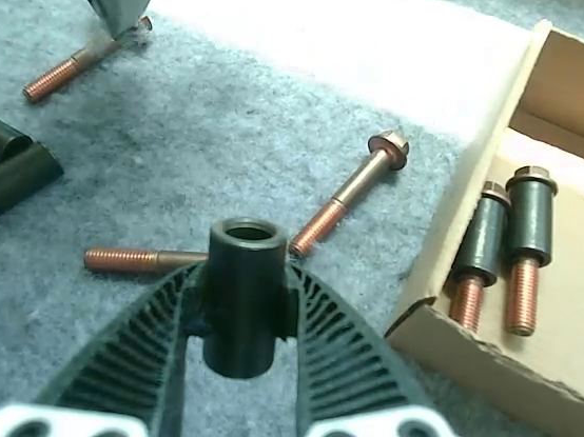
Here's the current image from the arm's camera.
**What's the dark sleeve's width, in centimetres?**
2.1cm.

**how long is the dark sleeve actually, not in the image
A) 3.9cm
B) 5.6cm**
A

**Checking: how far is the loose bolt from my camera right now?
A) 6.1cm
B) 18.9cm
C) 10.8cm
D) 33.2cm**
B

